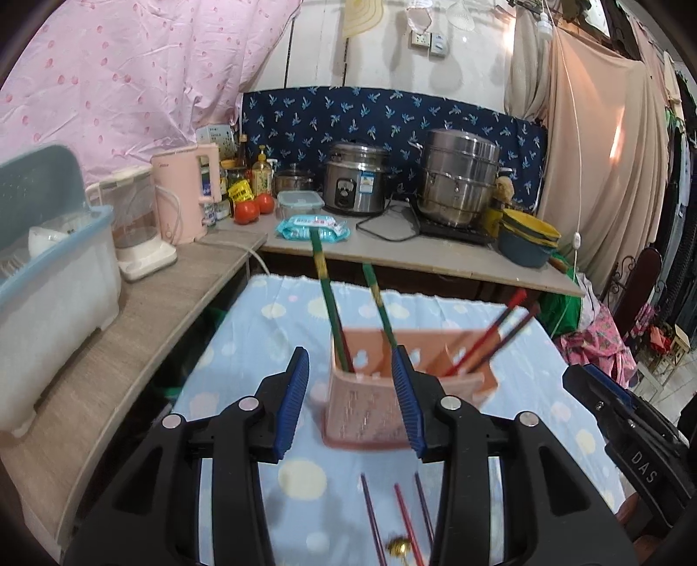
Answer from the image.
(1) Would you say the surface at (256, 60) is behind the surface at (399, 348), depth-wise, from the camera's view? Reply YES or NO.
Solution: YES
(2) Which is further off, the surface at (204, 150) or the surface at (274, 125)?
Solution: the surface at (274, 125)
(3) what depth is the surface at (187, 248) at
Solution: about 57.1 centimetres
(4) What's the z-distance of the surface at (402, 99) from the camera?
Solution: about 93.4 centimetres
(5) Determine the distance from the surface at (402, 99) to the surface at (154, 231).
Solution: about 104.2 centimetres
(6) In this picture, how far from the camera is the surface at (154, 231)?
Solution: about 48.3 centimetres
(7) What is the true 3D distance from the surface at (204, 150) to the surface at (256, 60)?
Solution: about 76.9 centimetres
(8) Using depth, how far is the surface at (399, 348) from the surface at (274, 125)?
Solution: about 125.9 centimetres
